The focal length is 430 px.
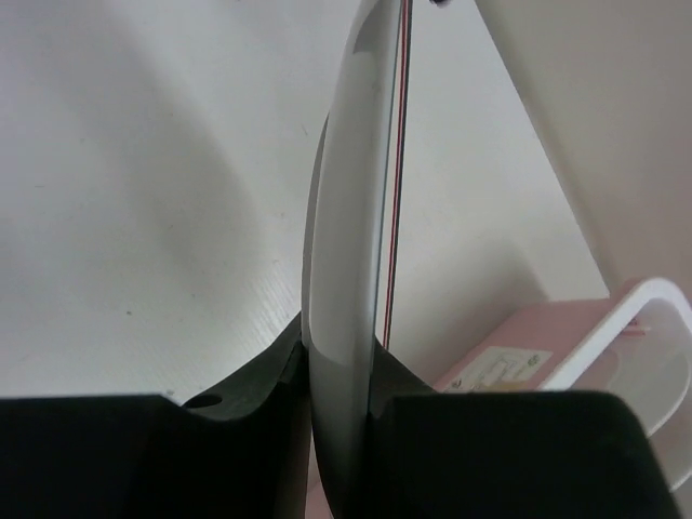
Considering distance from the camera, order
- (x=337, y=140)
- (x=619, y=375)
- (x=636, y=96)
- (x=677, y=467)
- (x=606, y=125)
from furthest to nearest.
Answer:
(x=606, y=125) → (x=636, y=96) → (x=619, y=375) → (x=677, y=467) → (x=337, y=140)

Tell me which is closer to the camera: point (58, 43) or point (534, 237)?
point (58, 43)

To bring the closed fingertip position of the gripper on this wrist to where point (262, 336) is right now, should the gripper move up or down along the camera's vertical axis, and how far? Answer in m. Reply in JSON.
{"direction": "down", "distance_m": 0.045}

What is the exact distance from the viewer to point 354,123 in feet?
0.284

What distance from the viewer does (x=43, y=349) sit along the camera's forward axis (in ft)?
0.993

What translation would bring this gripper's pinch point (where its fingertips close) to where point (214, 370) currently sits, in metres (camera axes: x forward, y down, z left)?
(0.201, 0.069, 0.104)

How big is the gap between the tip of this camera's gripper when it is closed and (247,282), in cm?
23.0

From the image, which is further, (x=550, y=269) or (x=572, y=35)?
(x=550, y=269)

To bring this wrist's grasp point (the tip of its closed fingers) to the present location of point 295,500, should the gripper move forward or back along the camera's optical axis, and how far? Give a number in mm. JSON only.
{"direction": "back", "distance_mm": 62}

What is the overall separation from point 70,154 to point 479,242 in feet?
1.275

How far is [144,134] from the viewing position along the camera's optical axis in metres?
0.337

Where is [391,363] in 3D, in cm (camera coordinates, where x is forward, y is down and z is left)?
(9.4, 2.2, -1.0)

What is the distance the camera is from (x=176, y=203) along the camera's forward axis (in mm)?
344

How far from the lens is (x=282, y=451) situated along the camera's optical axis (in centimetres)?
7.2

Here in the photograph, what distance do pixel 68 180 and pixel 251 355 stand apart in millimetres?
194

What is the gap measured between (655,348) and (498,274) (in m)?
0.168

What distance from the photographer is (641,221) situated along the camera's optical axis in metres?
0.483

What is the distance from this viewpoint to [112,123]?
12.90 inches

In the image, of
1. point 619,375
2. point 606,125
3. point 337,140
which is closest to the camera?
point 337,140

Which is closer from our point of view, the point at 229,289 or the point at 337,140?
the point at 337,140

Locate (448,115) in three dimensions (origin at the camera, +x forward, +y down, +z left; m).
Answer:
(0.456, -0.158, -0.107)

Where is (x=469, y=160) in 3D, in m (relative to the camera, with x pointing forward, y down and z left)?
(0.468, -0.112, -0.134)

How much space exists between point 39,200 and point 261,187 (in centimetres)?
16.4

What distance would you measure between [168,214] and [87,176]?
63 millimetres

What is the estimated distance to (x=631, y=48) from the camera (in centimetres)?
40.1

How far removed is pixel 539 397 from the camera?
34 millimetres

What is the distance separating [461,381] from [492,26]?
406 millimetres
